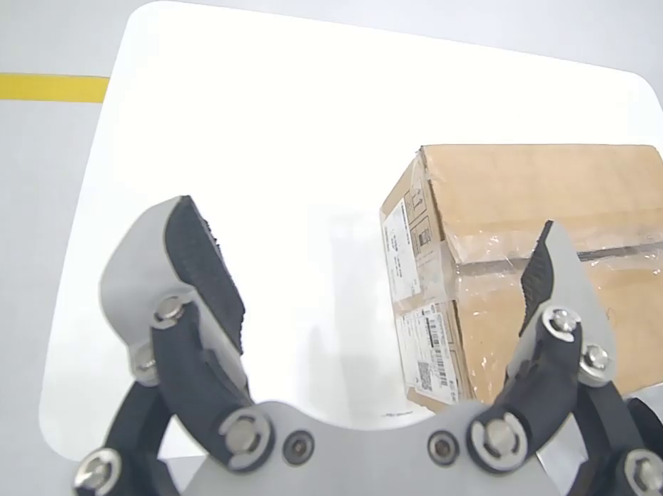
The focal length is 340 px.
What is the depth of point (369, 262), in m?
0.439
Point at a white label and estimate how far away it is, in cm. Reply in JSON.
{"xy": [395, 229], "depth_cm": 39.9}
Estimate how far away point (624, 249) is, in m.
0.328
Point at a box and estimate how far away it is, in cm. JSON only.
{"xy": [464, 216], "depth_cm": 30.3}
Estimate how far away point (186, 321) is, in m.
0.075
